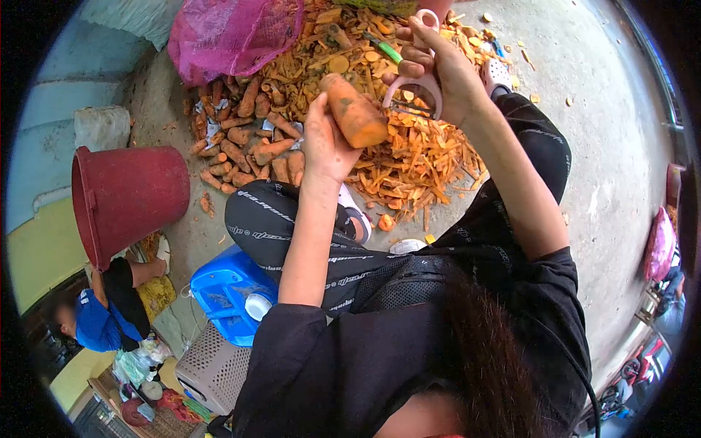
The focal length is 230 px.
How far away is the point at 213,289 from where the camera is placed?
1.593 ft

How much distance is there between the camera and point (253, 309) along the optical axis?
0.453 metres

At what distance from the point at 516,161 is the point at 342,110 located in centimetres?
20.9

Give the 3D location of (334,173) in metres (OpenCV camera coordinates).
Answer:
(-0.022, -0.058, 0.278)

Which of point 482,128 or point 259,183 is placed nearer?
point 482,128

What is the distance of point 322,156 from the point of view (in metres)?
0.259

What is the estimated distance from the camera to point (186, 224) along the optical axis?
2.817ft

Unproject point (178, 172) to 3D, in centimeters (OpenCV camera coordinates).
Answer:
(-75.9, -20.7, 75.0)

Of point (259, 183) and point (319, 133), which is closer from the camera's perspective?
point (319, 133)

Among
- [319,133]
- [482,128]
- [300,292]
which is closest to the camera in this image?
[482,128]

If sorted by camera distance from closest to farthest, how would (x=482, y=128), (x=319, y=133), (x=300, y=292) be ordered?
(x=482, y=128), (x=319, y=133), (x=300, y=292)

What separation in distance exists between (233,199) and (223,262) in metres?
0.224

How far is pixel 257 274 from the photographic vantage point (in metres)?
0.460

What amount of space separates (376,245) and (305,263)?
45.4 centimetres

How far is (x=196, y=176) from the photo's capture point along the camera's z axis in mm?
781

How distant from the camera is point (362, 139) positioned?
0.262m

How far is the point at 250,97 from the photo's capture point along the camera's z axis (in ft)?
1.911

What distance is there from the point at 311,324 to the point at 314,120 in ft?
0.909

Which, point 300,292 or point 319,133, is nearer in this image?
point 319,133

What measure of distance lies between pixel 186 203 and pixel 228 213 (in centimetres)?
74.7

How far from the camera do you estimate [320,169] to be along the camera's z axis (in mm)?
266

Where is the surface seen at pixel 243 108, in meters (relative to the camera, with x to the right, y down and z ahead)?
(-0.345, -0.356, 0.592)

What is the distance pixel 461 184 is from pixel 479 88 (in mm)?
523
